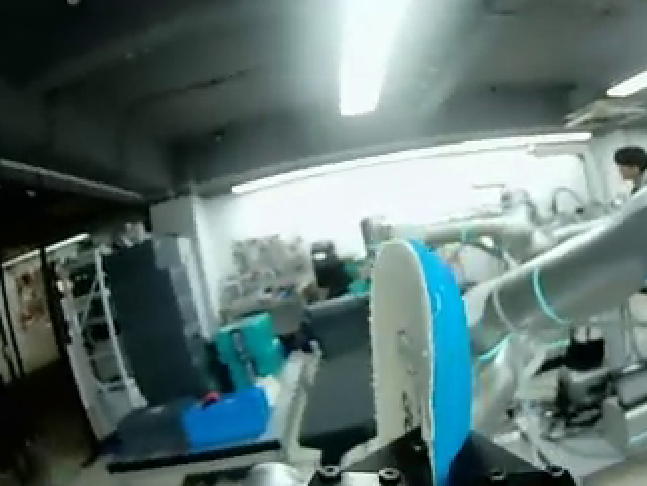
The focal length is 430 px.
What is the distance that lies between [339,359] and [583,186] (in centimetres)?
439.9

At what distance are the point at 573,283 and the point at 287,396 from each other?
1568 mm

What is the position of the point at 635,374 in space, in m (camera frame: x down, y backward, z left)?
(0.587, -1.467, -1.373)

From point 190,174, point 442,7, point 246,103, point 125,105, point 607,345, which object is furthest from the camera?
point 190,174

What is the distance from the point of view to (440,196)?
504.3 cm

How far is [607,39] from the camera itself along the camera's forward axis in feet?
10.27

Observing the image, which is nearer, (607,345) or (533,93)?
(607,345)

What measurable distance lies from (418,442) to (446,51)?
402.5 cm

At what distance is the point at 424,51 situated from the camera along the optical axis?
11.633 ft

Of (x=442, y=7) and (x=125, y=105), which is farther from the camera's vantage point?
(x=125, y=105)

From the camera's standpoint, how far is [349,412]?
1.37m

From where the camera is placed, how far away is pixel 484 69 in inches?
159.37

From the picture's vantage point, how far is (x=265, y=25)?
299.7 cm

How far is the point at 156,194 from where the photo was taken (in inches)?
208.39

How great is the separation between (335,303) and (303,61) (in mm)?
2394

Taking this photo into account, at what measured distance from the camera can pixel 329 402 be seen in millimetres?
1508

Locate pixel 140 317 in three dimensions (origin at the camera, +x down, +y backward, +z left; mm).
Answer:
(317, -1846, 875)

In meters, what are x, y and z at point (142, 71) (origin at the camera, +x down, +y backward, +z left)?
(-1.479, -3.304, 1.675)

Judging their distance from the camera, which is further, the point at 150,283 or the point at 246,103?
the point at 246,103

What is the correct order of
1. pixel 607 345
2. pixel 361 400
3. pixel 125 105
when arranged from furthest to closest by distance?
pixel 125 105, pixel 607 345, pixel 361 400

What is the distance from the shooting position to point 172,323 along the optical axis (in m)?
1.85

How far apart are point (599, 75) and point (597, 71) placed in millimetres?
143

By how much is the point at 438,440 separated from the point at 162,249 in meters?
1.96
